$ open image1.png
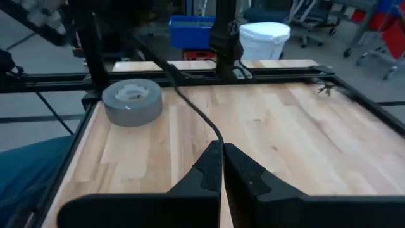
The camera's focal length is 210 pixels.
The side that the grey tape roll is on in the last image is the left.
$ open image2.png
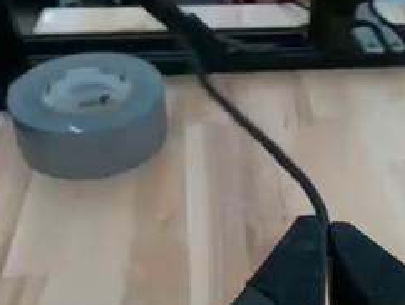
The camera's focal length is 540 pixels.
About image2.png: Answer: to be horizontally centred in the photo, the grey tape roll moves right.
